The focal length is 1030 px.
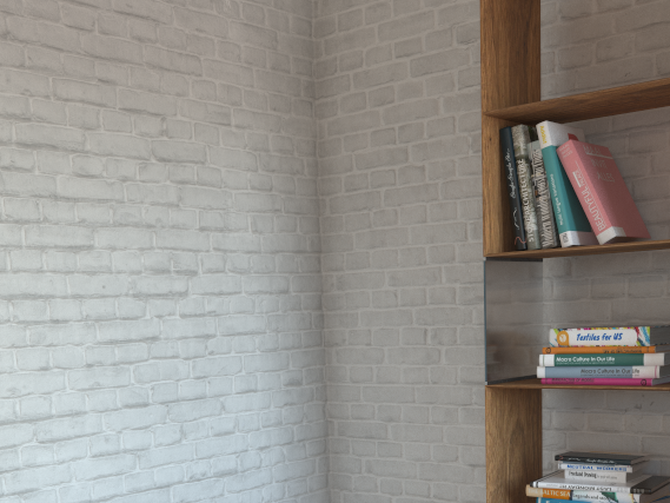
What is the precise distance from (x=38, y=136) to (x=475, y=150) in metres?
1.50

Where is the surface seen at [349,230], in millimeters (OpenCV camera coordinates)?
(55, -77, 4155)

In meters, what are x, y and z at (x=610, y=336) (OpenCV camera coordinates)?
(0.81, 0.25, 3.07)

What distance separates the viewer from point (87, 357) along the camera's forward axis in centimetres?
330

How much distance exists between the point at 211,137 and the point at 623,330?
1.62 m

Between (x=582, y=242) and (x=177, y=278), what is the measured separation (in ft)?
4.48

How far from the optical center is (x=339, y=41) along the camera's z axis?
13.8 ft

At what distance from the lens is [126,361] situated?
342 cm

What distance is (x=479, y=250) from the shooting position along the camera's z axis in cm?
377

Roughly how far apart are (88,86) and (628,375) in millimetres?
1893

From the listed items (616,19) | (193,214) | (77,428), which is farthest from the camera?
(193,214)

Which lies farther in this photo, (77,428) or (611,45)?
(611,45)

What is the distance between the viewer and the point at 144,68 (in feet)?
11.8

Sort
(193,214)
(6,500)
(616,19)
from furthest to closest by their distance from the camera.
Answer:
1. (193,214)
2. (616,19)
3. (6,500)

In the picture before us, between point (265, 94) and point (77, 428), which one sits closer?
point (77, 428)

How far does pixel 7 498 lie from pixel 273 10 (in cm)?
209

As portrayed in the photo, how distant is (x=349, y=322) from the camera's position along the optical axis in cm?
414

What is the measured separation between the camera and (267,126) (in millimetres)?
4045

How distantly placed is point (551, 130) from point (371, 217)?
3.27ft

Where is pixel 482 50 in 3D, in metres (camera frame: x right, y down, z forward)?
(0.44, -0.59, 3.31)

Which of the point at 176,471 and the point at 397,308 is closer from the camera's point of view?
the point at 176,471

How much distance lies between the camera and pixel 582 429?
11.4 ft

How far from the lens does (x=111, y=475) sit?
131 inches
